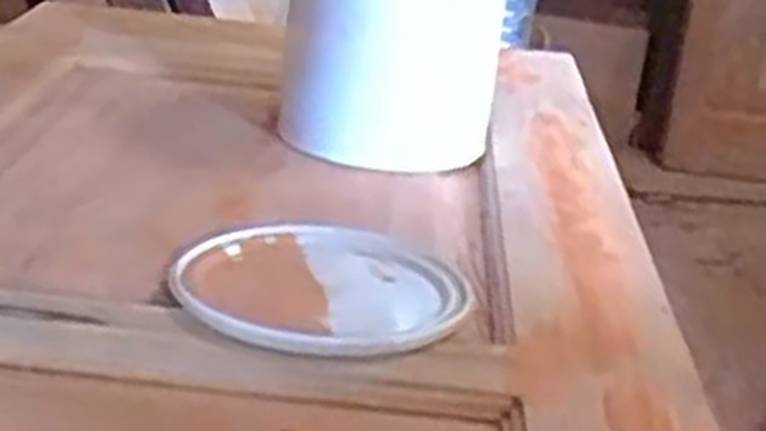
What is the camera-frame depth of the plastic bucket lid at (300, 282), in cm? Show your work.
Opposite edges: (164, 278), (474, 303)
Actual span across the view ≈ 18.9 cm
Span in the image = √((474 - 164)² + (303 - 278)²) = 311 px
Focal length ≈ 1180 px
Depth = focal length · actual span / span in the image = 1180 · 18.9 / 311 = 71.7 cm
